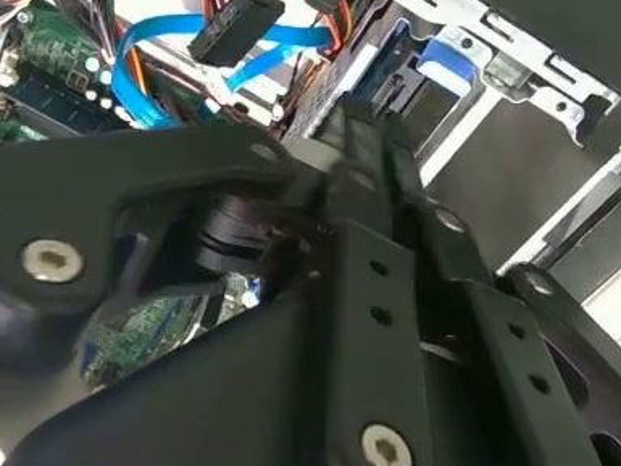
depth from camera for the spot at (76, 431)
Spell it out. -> Six centimetres.
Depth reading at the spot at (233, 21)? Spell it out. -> Sixteen centimetres.
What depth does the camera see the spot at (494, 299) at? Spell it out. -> Eleven centimetres.
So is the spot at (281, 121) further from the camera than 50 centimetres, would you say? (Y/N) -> N.
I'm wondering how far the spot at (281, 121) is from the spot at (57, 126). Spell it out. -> Fourteen centimetres.
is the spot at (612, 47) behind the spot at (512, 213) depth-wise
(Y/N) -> N.
